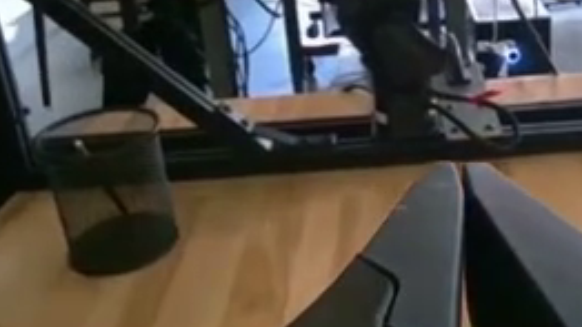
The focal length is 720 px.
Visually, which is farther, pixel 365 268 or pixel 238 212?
pixel 238 212

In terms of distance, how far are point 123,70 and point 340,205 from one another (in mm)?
224

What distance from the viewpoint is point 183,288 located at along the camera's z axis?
539 millimetres

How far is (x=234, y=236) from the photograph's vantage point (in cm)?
58.9

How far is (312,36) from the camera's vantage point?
2.516 meters

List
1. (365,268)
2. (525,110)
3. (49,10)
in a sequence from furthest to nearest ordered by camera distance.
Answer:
(525,110), (49,10), (365,268)

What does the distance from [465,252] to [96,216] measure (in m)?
0.491

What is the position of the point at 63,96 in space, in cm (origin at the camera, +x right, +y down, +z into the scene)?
(-20.4, -6.3, 69.6)

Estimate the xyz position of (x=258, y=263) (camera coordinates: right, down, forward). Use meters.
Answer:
(-0.021, 0.071, 0.549)

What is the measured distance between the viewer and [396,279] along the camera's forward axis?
7.1 centimetres

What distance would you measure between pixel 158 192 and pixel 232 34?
4.160 ft

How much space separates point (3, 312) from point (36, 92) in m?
0.231

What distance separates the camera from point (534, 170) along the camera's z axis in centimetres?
60.9

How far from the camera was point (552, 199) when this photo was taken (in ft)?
1.842

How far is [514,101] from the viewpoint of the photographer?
2.265 feet

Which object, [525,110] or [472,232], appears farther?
[525,110]

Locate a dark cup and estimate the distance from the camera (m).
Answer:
[114, 192], 0.548 m

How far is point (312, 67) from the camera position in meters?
2.517
